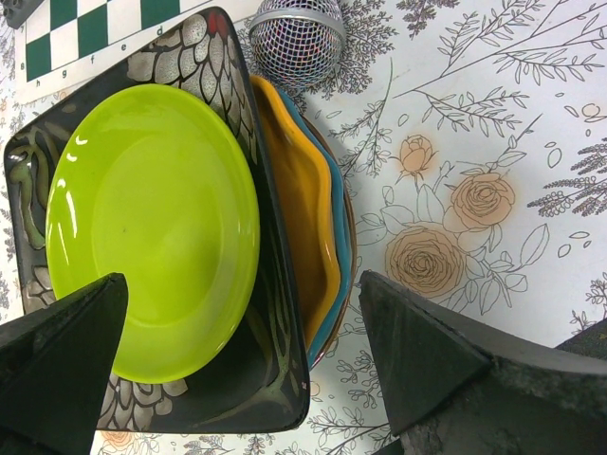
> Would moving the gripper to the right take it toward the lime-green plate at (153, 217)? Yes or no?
No
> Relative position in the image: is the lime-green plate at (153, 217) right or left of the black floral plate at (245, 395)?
left
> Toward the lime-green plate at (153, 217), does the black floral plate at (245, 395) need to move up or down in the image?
up
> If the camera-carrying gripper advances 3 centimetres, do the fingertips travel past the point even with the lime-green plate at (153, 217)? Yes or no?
No
